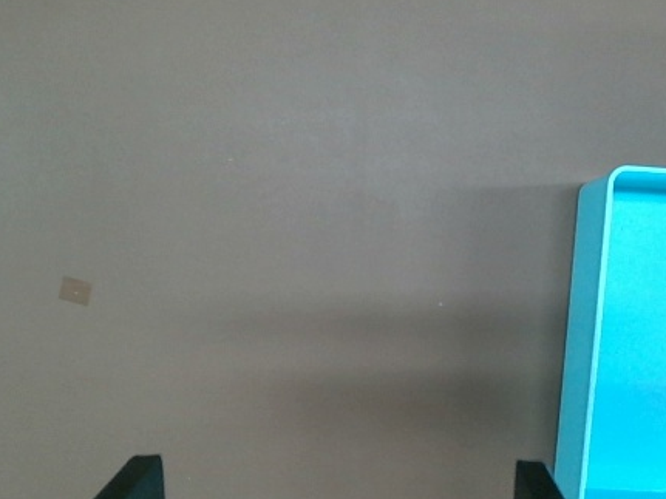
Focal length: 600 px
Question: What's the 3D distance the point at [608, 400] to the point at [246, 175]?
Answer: 41.2 centimeters.

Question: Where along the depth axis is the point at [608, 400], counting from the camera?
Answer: 56.0 centimeters.

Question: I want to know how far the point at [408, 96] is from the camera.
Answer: 55.7 centimeters.

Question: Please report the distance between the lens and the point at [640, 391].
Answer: 55.7 centimeters.

